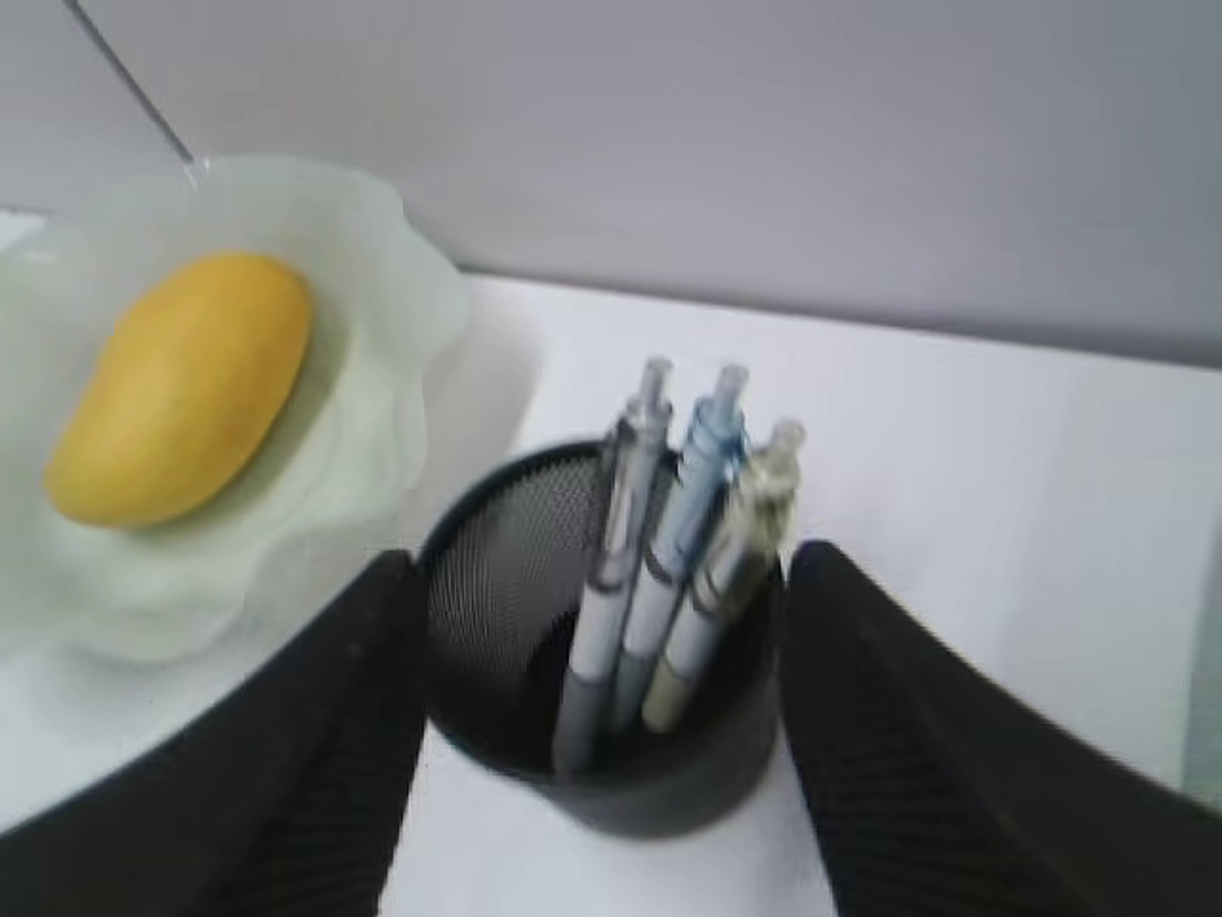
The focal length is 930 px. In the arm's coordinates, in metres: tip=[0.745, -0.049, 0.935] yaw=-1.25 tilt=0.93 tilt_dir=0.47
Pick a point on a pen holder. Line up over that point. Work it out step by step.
Pen holder: pixel (503, 562)
Spot straight below the gripper: (679, 728)
Offset right in the picture ~ -0.047 m
Offset up in the picture ~ 0.047 m
Picture right, in the arm's axes = (cos(yaw), sin(yaw)) = (cos(-1.25), sin(-1.25)) = (0.315, -0.949)
Picture up, in the arm's axes = (-sin(yaw), cos(yaw)) = (0.949, 0.315)
Move = offset right * picture right + offset up * picture up = -0.047 * (0.315, -0.949) + 0.047 * (0.949, 0.315) = (0.030, 0.059) m
Goal = tip + move = (0.745, -0.049) + (0.030, 0.059) = (0.775, 0.010) m
Length of the move = sqrt(0.030**2 + 0.059**2) = 0.066 m
Already lined up (within 0.02 m)? 0.066 >= 0.02, so no
